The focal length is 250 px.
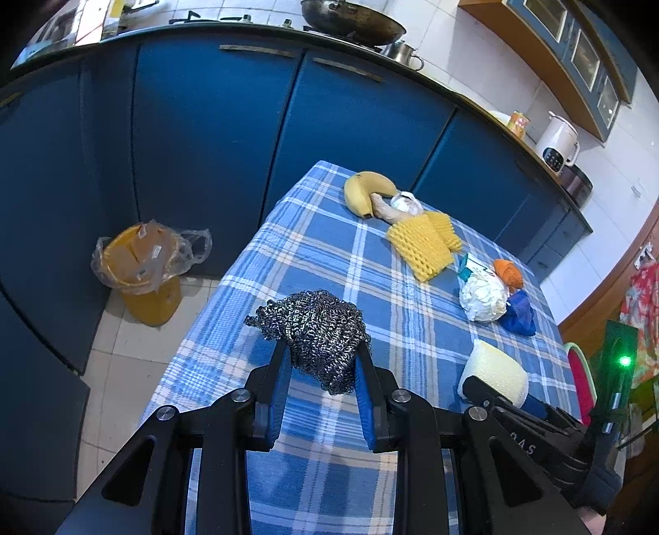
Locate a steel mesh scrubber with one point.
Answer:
(317, 324)

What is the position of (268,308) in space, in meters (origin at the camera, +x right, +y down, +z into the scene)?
(-0.029, 0.015, 0.132)

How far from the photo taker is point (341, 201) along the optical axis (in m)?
0.344

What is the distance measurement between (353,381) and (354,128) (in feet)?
1.837

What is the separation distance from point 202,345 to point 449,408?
0.199m

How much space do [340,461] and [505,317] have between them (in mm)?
277

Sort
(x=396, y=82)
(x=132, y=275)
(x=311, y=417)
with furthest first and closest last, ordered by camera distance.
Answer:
(x=132, y=275), (x=396, y=82), (x=311, y=417)

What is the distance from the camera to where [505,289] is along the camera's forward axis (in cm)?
30.5

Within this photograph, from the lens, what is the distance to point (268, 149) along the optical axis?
0.519 meters

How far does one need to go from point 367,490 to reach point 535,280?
23.13 inches

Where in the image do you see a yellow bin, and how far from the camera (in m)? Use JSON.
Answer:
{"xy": [144, 268], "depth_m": 0.490}

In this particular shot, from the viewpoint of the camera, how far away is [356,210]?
1.025 feet

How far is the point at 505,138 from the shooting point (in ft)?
1.665

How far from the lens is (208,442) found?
0.053m

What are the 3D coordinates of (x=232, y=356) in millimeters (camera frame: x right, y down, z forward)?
(-60, 50, 154)

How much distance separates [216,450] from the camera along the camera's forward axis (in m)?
0.051

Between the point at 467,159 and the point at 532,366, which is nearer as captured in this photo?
the point at 532,366

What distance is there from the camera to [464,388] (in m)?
0.174

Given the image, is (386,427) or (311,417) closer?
(386,427)

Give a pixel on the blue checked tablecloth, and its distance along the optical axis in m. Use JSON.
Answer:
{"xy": [330, 268], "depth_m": 0.243}
